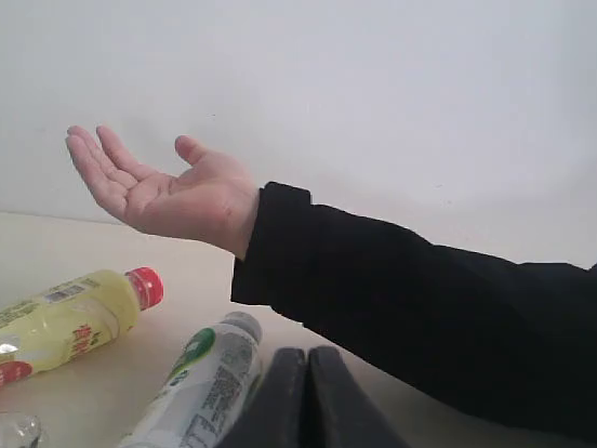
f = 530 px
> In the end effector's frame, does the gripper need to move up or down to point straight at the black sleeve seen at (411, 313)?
Down.
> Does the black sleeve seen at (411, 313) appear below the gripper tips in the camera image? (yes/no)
No.
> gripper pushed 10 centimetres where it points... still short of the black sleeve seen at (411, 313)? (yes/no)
Yes.
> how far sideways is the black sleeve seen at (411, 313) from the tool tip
7.0 centimetres right.
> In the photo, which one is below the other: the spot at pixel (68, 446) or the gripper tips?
The spot at pixel (68, 446).
